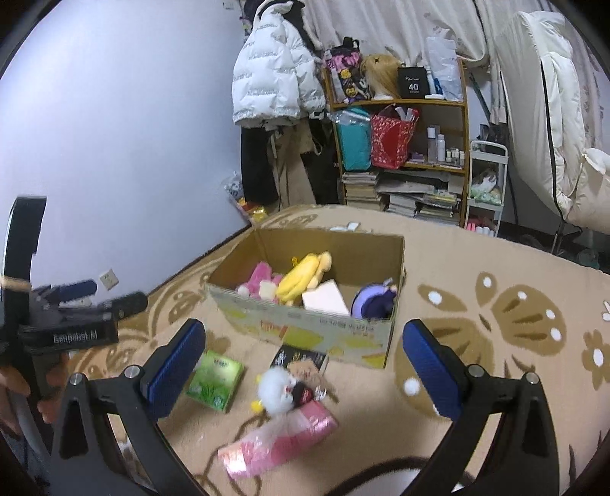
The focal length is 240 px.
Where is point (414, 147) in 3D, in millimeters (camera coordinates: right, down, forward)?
(590, -566, 1067)

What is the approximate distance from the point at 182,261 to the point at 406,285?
49.36 inches

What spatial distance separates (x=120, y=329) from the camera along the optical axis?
0.40m

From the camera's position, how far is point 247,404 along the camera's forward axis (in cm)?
25.1

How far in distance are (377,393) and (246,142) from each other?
1.25 metres

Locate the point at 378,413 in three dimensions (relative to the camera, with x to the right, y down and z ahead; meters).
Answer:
(0.086, 0.186, 0.217)

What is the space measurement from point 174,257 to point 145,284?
235 mm

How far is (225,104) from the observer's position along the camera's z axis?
3.834ft

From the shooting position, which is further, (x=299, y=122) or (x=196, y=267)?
(x=299, y=122)

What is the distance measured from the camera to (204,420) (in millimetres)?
231

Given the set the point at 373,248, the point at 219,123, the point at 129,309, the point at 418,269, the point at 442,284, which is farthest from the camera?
the point at 219,123

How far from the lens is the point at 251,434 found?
19.3 centimetres

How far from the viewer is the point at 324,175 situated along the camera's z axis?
1.34m

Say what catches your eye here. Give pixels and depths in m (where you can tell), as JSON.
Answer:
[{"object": "white fluffy toy", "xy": [276, 389], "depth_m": 0.229}, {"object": "pink plush", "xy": [257, 278], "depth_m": 0.385}, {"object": "purple plush", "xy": [376, 301], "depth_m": 0.248}, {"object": "open cardboard box", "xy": [316, 328], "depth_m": 0.250}, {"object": "small dark booklet", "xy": [301, 360]}, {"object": "yellow plush", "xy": [305, 277], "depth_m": 0.329}]

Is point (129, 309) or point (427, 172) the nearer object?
point (129, 309)

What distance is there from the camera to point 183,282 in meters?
0.51

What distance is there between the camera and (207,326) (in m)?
0.38

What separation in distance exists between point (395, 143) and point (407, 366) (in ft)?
3.22
